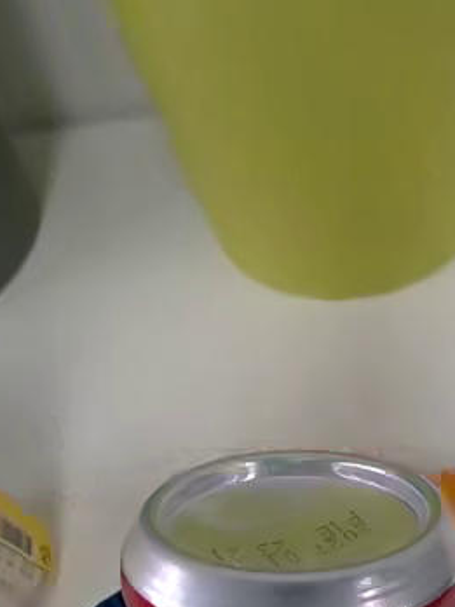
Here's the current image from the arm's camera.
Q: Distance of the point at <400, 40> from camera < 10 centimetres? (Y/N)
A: N
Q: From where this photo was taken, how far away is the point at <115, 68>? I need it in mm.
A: 454 millimetres
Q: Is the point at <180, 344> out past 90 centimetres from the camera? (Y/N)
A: N
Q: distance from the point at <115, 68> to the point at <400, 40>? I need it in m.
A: 0.257 metres
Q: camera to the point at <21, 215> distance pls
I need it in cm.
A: 41.3 centimetres
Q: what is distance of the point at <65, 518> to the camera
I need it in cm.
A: 31.0 centimetres
